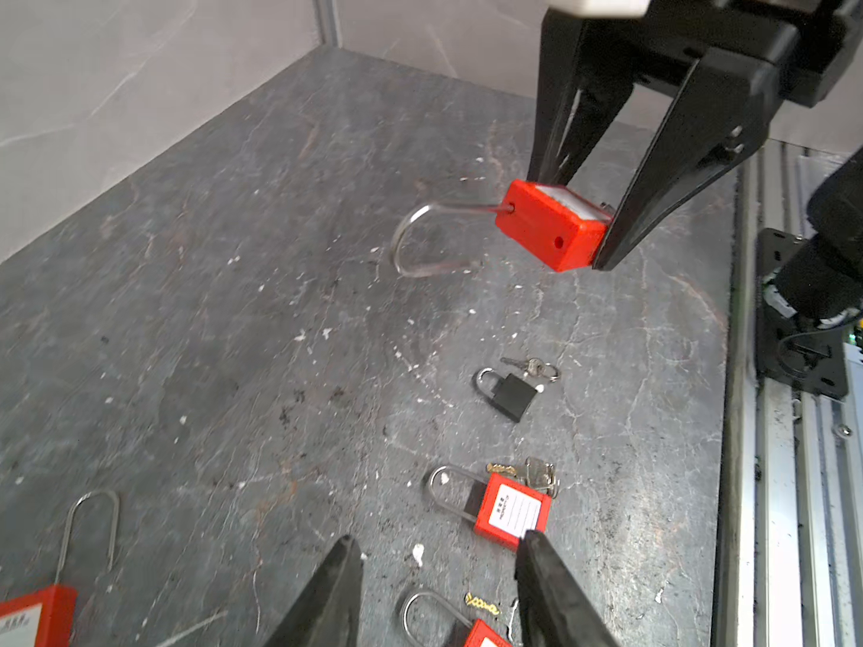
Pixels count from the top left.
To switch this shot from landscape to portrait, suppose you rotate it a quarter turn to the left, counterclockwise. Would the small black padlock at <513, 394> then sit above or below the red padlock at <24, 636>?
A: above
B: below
A
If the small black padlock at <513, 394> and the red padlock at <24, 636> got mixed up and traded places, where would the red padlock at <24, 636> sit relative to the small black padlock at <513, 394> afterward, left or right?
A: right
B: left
A
